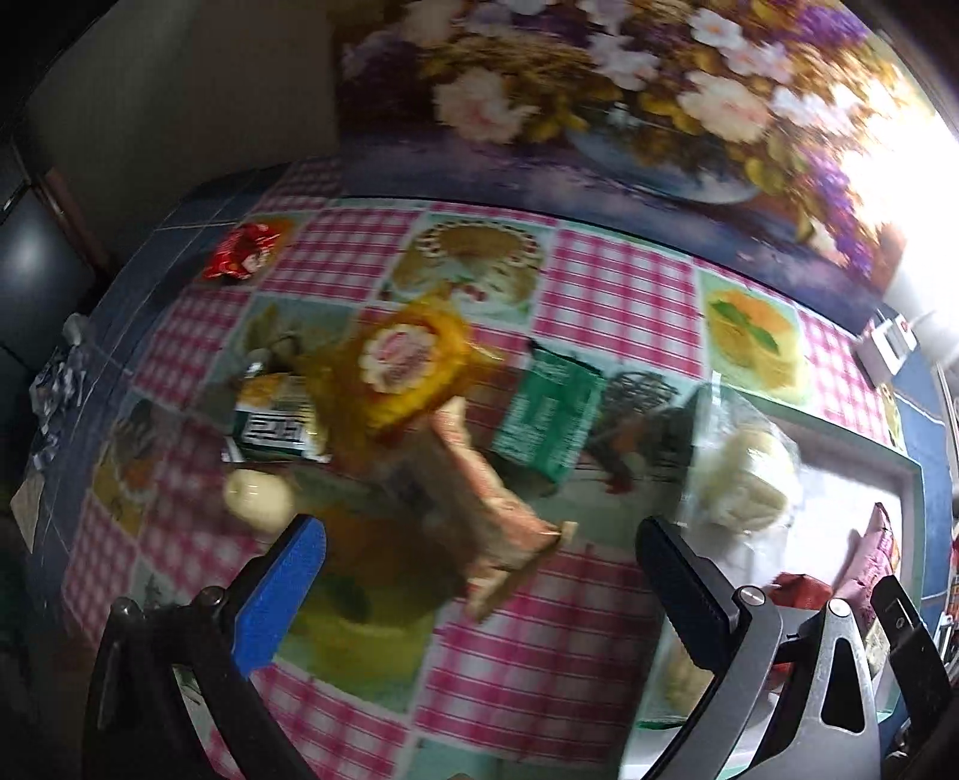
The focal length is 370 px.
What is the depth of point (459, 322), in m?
0.203
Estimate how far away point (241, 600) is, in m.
0.060
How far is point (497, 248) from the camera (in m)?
0.275
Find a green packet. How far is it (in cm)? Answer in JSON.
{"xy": [547, 423], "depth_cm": 18.4}
